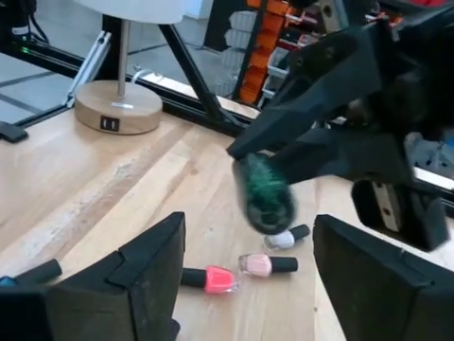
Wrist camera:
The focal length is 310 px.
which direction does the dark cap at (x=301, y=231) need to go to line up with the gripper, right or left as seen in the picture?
left
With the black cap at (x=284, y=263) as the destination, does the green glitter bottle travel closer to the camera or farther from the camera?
farther
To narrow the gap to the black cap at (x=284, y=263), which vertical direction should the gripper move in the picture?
down
